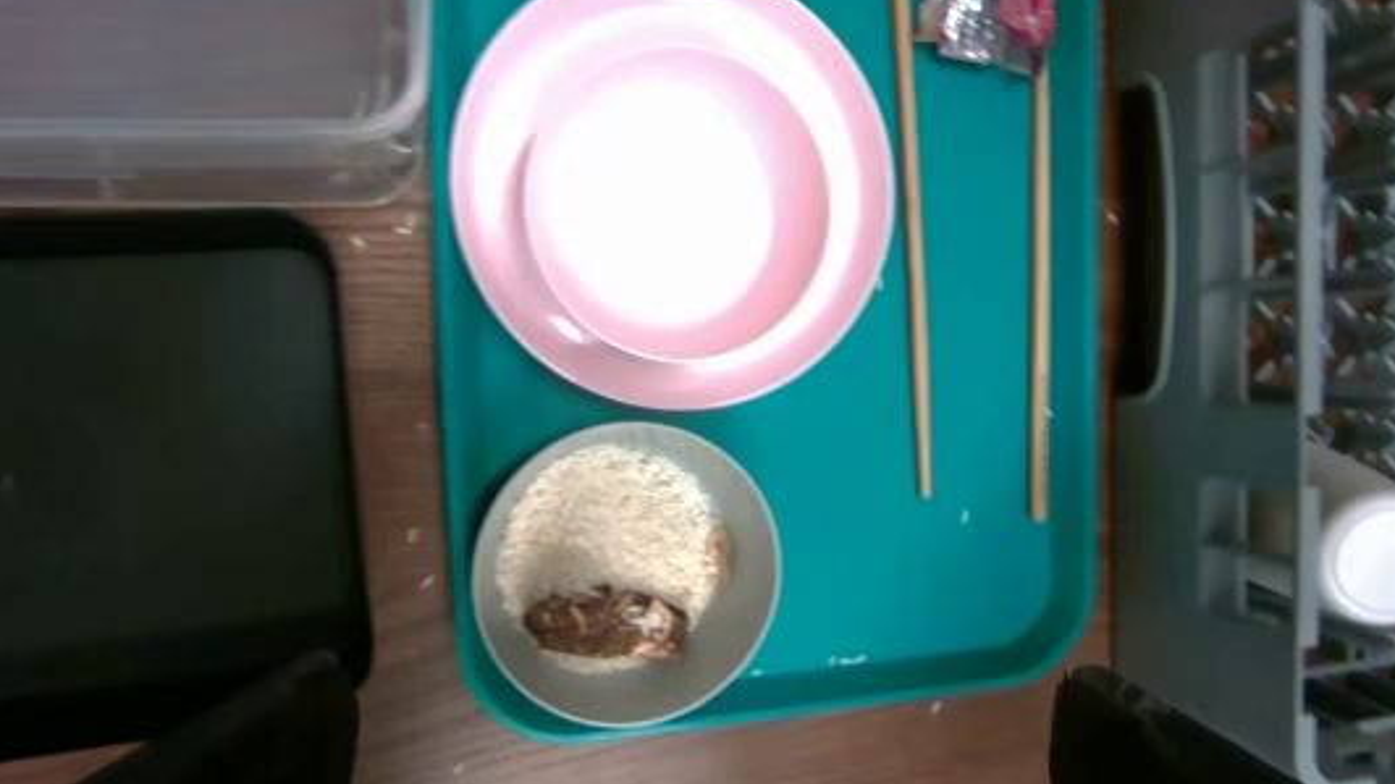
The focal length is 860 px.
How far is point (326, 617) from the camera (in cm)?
35.0
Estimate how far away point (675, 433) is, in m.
0.344
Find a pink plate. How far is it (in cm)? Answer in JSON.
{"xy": [643, 3], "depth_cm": 34.8}
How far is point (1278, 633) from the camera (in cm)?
35.4
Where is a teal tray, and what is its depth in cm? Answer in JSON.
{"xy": [942, 591], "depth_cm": 41.5}
